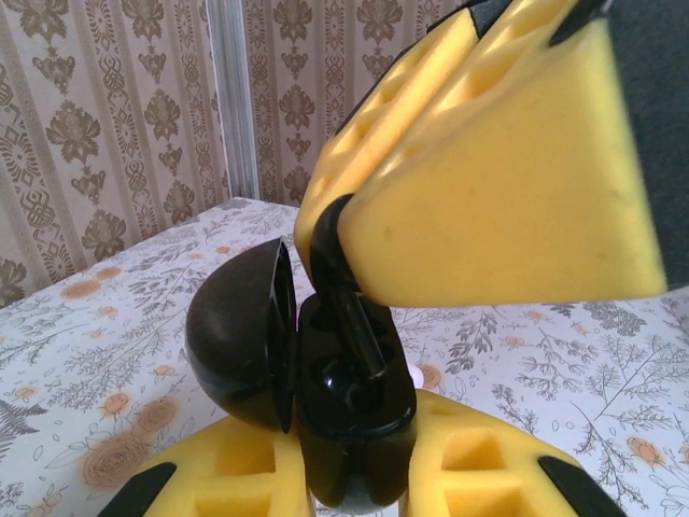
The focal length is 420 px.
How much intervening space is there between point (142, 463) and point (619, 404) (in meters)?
0.382

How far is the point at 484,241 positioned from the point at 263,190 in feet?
2.597

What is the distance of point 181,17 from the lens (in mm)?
613

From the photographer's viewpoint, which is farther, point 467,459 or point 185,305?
point 185,305

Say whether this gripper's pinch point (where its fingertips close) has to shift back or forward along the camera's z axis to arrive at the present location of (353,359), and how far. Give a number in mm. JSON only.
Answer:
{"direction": "back", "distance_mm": 21}

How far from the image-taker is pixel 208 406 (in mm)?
333

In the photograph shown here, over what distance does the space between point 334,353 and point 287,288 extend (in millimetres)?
22

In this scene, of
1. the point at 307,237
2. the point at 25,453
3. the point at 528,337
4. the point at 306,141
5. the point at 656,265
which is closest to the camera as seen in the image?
the point at 656,265

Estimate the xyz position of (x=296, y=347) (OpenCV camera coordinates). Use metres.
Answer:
(-0.010, 0.017, 0.081)

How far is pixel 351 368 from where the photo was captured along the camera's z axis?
74mm

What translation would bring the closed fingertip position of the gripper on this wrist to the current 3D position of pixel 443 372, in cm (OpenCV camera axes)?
(8.2, 6.5, 27.5)

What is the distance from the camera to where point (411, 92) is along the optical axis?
0.263 feet

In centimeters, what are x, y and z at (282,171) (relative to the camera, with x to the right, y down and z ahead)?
(-12.1, -16.1, 77.4)

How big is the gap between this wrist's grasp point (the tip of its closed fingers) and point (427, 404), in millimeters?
18

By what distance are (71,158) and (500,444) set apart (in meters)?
0.587

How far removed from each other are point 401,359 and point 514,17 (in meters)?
0.061

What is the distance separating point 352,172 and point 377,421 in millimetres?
42

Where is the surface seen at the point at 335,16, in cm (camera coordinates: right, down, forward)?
(-1.9, -35.8, 61.6)

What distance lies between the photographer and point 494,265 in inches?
2.08

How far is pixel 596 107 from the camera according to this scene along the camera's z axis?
0.044 metres

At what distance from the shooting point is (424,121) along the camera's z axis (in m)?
0.061

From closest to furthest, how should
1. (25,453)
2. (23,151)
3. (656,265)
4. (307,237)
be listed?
(656,265) < (307,237) < (25,453) < (23,151)

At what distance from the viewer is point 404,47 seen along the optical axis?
595 millimetres

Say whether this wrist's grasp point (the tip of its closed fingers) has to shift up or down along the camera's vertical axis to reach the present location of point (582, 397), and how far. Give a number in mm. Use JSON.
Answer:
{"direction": "down", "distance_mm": 80}

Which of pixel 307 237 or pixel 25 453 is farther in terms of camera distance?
pixel 25 453

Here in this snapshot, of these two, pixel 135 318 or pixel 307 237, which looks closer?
pixel 307 237

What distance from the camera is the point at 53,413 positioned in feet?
1.069
